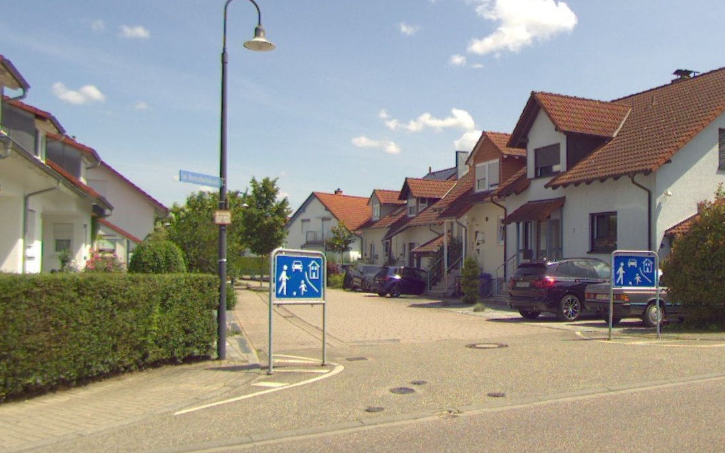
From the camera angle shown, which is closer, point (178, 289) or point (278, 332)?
point (178, 289)

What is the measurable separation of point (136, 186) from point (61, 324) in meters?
30.1

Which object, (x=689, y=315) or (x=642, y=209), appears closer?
(x=689, y=315)

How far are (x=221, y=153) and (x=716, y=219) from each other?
9804 mm

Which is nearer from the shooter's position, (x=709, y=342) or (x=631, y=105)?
(x=709, y=342)

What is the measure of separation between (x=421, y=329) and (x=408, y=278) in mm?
19490

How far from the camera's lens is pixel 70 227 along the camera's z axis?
26.4 m

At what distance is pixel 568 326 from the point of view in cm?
1366

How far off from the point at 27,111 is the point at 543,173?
1691cm

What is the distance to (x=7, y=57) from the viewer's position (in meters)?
14.2

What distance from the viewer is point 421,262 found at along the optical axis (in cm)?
3933

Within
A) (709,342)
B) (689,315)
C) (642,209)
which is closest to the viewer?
(709,342)

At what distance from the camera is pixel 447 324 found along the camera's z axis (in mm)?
15079

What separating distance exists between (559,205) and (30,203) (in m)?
16.8

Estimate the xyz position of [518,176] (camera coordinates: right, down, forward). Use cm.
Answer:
(624, -189, 2582)

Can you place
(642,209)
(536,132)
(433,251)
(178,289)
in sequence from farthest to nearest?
(433,251)
(536,132)
(642,209)
(178,289)

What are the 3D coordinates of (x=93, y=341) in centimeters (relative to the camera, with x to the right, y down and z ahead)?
(-308, 129, 809)

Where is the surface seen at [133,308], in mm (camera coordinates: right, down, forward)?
(-2828, 990, 8628)

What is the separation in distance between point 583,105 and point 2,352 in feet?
72.3

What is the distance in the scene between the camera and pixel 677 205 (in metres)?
19.6

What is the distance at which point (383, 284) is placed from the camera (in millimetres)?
33258

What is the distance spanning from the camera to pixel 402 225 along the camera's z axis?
4575 centimetres

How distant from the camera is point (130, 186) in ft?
120
